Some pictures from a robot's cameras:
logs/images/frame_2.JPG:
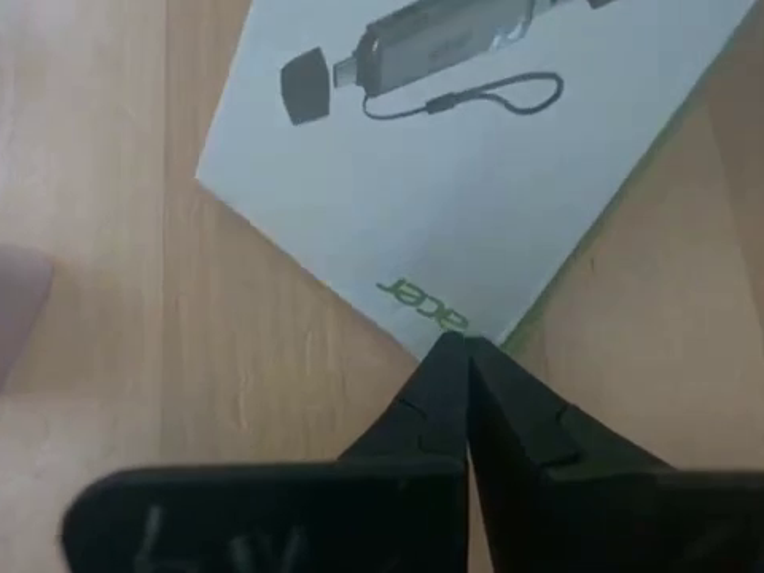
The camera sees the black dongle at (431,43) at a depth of 10.3 centimeters.
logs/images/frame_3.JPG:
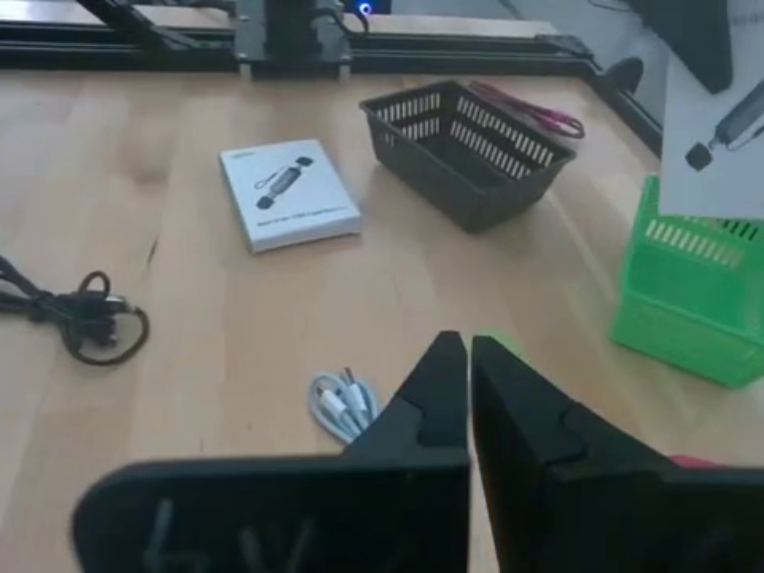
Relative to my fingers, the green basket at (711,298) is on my right.
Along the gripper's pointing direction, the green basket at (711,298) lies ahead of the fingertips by 28.3 centimeters.
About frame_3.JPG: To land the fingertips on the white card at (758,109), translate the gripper 16.7 centimeters right, 4.8 centimeters up and 19.5 centimeters forward.
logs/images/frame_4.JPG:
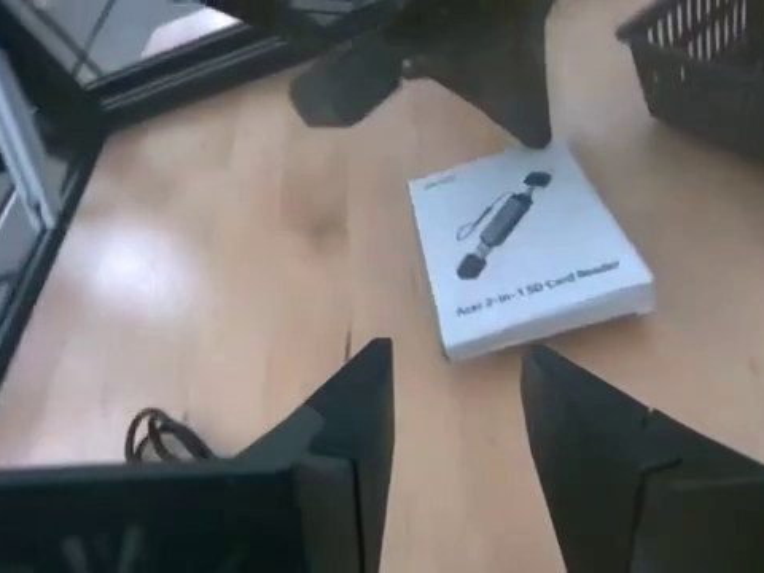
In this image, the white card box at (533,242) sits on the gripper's right.
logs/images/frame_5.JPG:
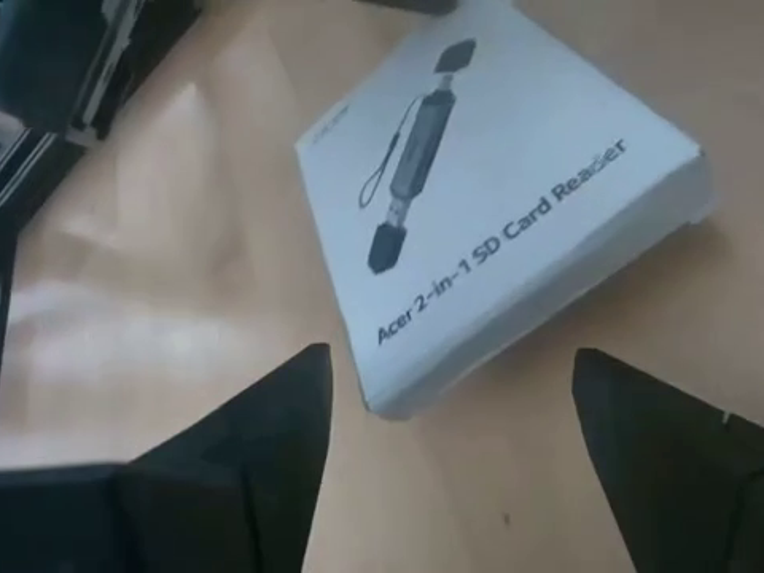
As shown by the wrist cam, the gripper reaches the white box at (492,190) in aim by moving up.
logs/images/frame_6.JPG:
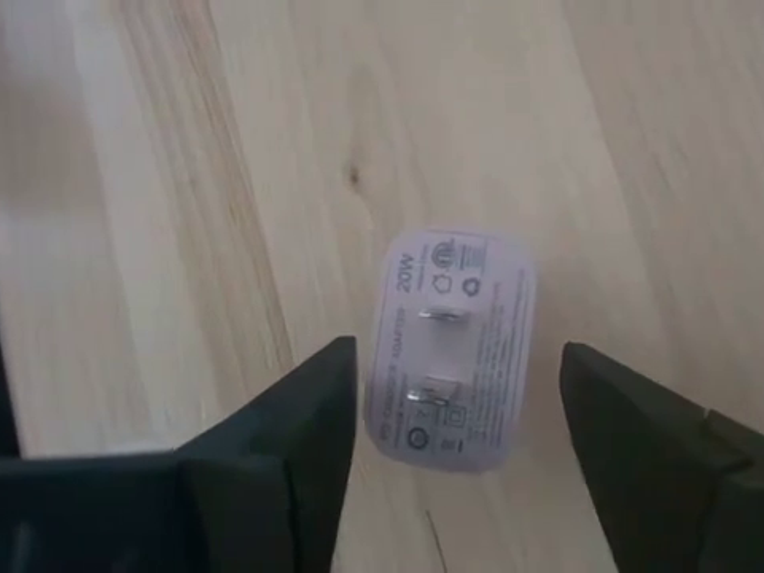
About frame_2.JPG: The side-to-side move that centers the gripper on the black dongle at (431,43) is 0.9 centimeters left.
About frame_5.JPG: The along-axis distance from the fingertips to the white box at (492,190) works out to 2.4 centimeters.
